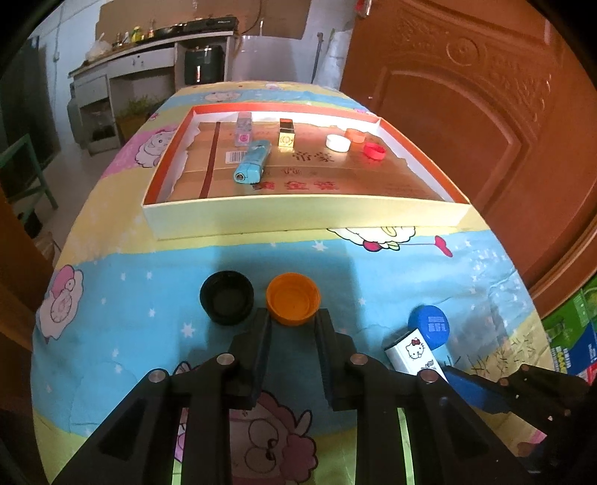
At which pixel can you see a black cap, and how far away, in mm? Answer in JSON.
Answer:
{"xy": [227, 297], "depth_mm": 124}

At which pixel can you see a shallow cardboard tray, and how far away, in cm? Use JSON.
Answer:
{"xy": [299, 220], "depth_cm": 16.3}

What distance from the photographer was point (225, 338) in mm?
116

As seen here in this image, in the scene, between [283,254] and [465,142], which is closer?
[283,254]

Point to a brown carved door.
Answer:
[485, 131]

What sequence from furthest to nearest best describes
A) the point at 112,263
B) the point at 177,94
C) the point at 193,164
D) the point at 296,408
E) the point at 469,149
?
the point at 177,94, the point at 469,149, the point at 193,164, the point at 112,263, the point at 296,408

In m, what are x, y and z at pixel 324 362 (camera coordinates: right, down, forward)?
(0.012, 0.043, 0.086)

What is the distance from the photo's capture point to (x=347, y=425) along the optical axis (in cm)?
9.5

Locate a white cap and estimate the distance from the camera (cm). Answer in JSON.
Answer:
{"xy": [338, 143], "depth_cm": 25.6}

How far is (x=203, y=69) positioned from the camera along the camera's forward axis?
103.1 centimetres

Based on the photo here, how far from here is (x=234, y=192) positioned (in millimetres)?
173

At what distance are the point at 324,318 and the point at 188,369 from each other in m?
0.077

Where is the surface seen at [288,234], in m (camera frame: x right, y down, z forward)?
(-0.004, -0.016, 0.168)

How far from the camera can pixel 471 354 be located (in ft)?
0.407

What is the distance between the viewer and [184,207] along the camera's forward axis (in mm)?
130

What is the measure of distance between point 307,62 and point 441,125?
158.4 centimetres

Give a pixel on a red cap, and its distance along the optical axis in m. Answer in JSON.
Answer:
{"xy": [374, 151], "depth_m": 0.260}

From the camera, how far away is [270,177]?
19.9cm

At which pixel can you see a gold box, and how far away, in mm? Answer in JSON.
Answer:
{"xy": [286, 136], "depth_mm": 242}

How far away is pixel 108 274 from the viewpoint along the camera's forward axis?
12.3 cm

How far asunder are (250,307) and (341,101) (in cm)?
56.0

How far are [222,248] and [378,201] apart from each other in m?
0.118

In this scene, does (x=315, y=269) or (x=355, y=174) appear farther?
(x=355, y=174)
